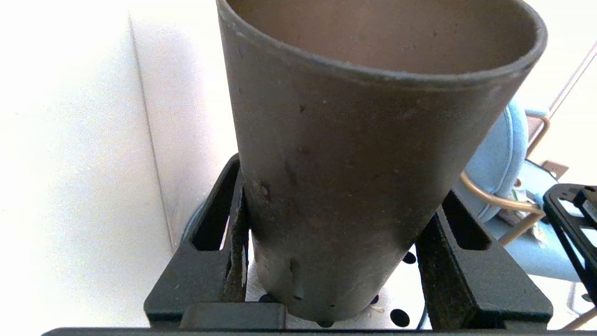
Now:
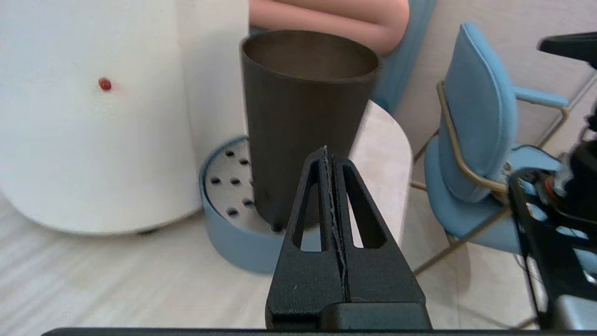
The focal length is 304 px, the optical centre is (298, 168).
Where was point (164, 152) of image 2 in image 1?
[108, 233]
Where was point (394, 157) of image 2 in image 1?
hidden
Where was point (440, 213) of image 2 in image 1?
hidden
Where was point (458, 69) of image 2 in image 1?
hidden
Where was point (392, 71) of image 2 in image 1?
hidden
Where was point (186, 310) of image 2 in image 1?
out of view
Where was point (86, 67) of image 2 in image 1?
out of view
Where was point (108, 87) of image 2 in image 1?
out of view
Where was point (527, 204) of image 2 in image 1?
[581, 231]
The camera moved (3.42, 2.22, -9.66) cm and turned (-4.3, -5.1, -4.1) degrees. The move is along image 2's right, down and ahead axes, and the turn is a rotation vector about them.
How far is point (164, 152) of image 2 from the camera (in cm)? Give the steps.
Match in image 1: (108, 233)
Lens distortion: small
With the camera's turn undone = (108, 233) rotated by (4.3, 5.1, 4.1) degrees = (143, 195)
Shift in y = 195 - 152 = 43 px
Pixels from centre = 195 - 168 = 27 px
Depth = (focal length × move down - pixels from centre × move ahead) / shift = (304 × 2.22 - 27 × (-9.66)) / 43 = (674.88 - (-260.82)) / 43 = 935.7 / 43 = 21.8 cm
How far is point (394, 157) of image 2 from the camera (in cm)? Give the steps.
Match in image 1: hidden, so can't triangulate
Depth by eye ≈ 39.3 cm
